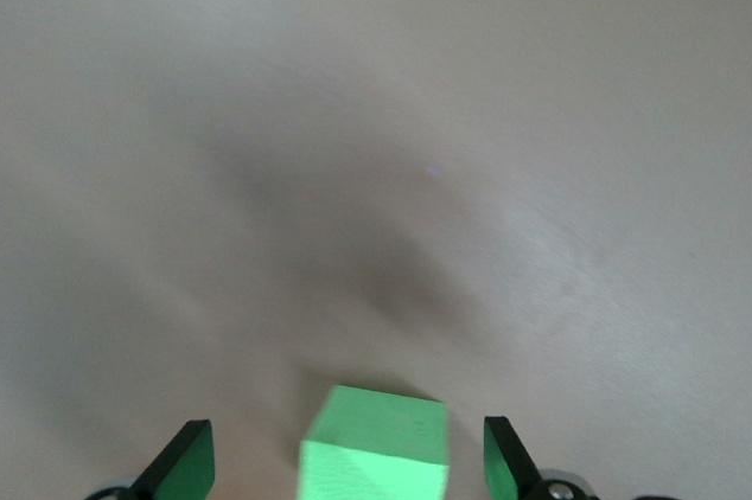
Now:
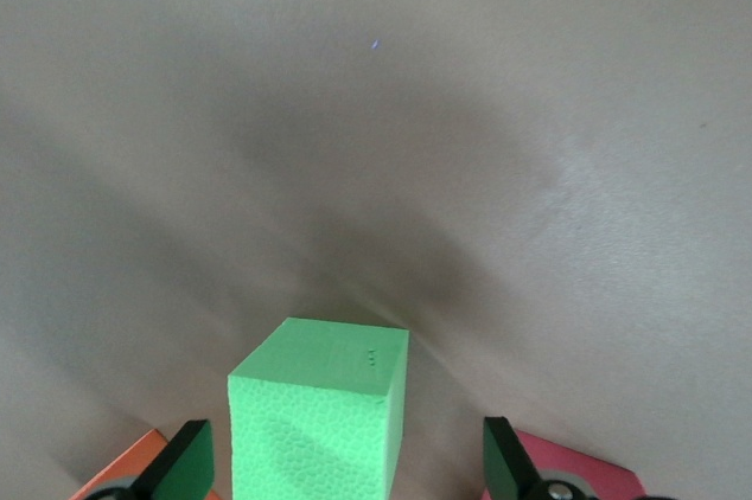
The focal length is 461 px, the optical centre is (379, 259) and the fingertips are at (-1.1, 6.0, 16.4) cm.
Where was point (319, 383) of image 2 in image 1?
[383, 450]
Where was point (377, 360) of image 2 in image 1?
[425, 431]
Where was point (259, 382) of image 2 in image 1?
[331, 447]
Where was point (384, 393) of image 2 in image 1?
[439, 462]
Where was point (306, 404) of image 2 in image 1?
[373, 469]
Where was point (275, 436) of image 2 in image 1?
[344, 496]
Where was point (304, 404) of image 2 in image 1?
[370, 469]
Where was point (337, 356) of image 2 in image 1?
[391, 425]
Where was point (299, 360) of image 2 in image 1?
[361, 428]
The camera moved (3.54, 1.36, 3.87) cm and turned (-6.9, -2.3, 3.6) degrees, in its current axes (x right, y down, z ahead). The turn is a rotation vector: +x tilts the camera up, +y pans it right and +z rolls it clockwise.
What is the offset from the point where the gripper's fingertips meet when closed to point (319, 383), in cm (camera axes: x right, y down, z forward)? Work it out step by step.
Same point in image 1: (383, 450)
Lens distortion: small
Corrected for the turn = (383, 450) rotated by (6.9, 2.3, -3.6) degrees = (411, 387)
Shift in x = 411 − 319 = 92 px
Pixels from centre = 411 − 379 = 32 px
Depth = (focal length × move right − pixels from centre × move ahead) ÷ shift = (461 × 3.54 − 32 × 3.87) ÷ 92 = (1631.94 − 123.84) ÷ 92 = 1508.1 ÷ 92 = 16.4 cm
Right of the camera = (x − centre x) × depth ÷ focal length = (319 − 379) × 16.4 ÷ 461 = -2.1 cm
Down from the camera = (y − centre y) × depth ÷ focal length = (383 − 259) × 16.4 ÷ 461 = 4.4 cm
Offset = (right, down, depth) − fingertips = (-2.1, 4.4, 16.4) − (-1.1, 6.0, 16.4) = (-1.0, -1.6, 0.0) cm
Between the fingers? maybe
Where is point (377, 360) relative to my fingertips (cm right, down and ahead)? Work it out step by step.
Same point in image 1: (425, 431)
Lens distortion: small
Corrected for the turn = (425, 431) rotated by (6.9, 2.3, -3.6) degrees = (450, 367)
Shift in x = 450 − 377 = 73 px
Pixels from centre = 450 − 379 = 71 px
Depth = (focal length × move right − pixels from centre × move ahead) ÷ shift = (461 × 3.54 − 71 × 3.87) ÷ 73 = (1631.94 − 274.77) ÷ 73 = 1357.17 ÷ 73 = 18.6 cm
Right of the camera = (x − centre x) × depth ÷ focal length = (377 − 379) × 18.6 ÷ 461 = -0.1 cm
Down from the camera = (y − centre y) × depth ÷ focal length = (360 − 259) × 18.6 ÷ 461 = 4.1 cm
Offset = (right, down, depth) − fingertips = (-0.1, 4.1, 18.6) − (-1.1, 6.0, 16.4) = (1.0, -1.9, 2.2) cm
Between the fingers? no
